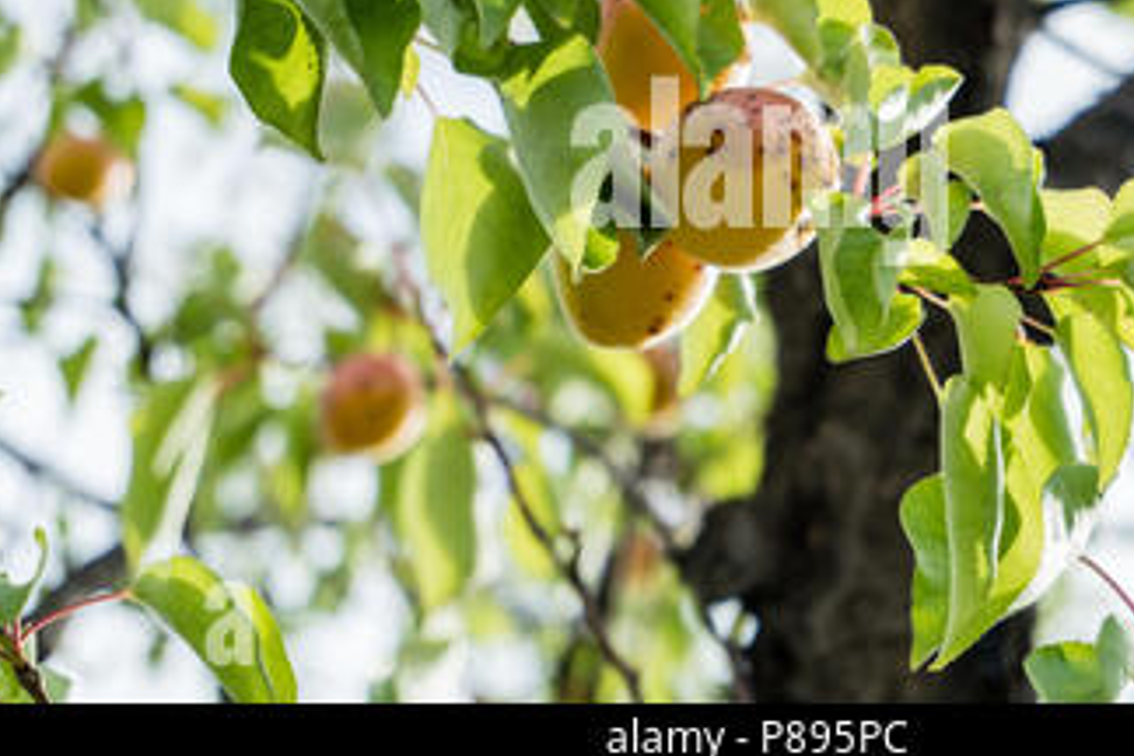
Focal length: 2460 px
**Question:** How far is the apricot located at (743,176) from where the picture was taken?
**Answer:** I'd estimate 22.4 inches.

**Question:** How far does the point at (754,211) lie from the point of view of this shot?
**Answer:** Maybe 22.4 inches.

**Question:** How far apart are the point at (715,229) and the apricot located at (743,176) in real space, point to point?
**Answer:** Just about 0.6 inches.

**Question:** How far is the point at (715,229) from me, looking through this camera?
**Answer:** Roughly 22.5 inches from the viewpoint.

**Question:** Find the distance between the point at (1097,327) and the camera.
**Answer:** The camera is 21.8 inches from the point at (1097,327).

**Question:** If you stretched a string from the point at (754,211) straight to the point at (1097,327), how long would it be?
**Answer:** Roughly 3.3 inches in a straight line.

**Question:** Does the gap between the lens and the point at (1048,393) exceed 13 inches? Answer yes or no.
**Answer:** Yes

